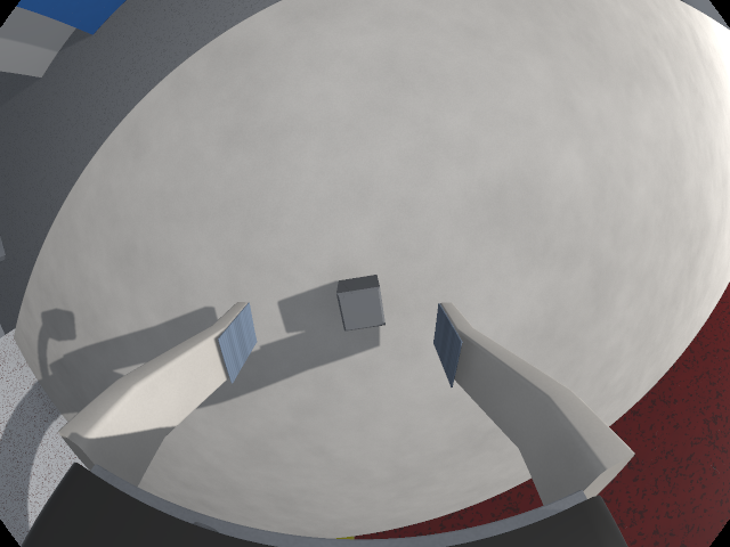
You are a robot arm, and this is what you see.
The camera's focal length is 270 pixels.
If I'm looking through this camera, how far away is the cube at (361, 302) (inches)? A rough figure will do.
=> 5 in
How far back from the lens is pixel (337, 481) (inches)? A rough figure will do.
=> 8 in
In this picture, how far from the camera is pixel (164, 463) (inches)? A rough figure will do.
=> 8 in
